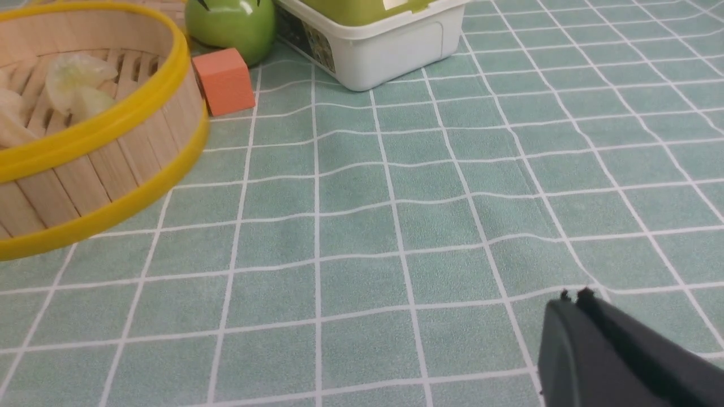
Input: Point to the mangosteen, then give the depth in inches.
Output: Mangosteen not found.
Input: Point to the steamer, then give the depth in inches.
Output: x=96, y=136, 11.2 in
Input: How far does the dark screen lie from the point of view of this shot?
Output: Not visible.
